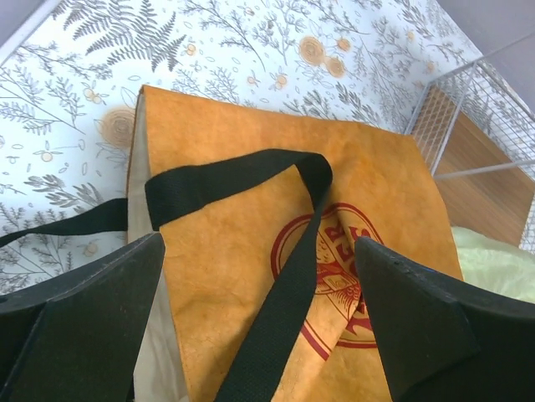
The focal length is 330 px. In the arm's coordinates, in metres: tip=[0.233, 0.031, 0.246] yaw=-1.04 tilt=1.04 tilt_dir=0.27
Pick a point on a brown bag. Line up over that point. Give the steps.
Brown bag: pixel (229, 249)
Going straight down, the gripper lands at: (200, 241)
Offset right in the picture ~ 0.023 m
Offset up in the picture ~ -0.006 m
Picture right, in the arm's axes = (cos(yaw), sin(yaw)) = (cos(-1.04), sin(-1.04)) = (0.506, -0.862)
Picture up, in the arm's axes = (-sin(yaw), cos(yaw)) = (0.862, 0.506)
Move = offset right * picture right + offset up * picture up = 0.023 * (0.506, -0.862) + (-0.006) * (0.862, 0.506) = (0.006, -0.023) m
Target = tip + move = (0.233, 0.031) + (0.006, -0.023) = (0.239, 0.008) m
Distance to move = sqrt(0.006**2 + (-0.023)**2) = 0.024 m
Lined up already (within 0.02 m)? 0.024 >= 0.02, so no
